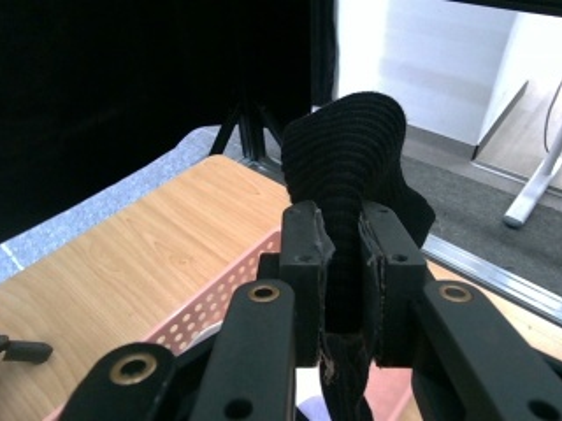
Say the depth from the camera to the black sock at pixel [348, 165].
About 11.6 centimeters

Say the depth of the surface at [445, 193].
About 144.7 centimeters

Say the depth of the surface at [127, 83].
About 123.8 centimeters

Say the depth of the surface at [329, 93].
About 185.3 centimeters

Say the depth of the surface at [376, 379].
About 37.9 centimeters

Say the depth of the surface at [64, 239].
About 146.3 centimeters

